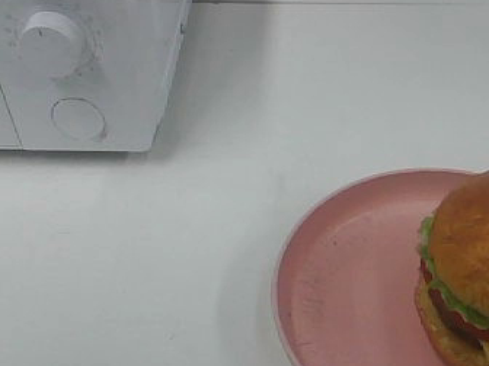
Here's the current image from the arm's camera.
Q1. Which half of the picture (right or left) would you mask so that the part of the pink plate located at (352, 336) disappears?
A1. Right.

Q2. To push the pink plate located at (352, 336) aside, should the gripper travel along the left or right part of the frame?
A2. Right.

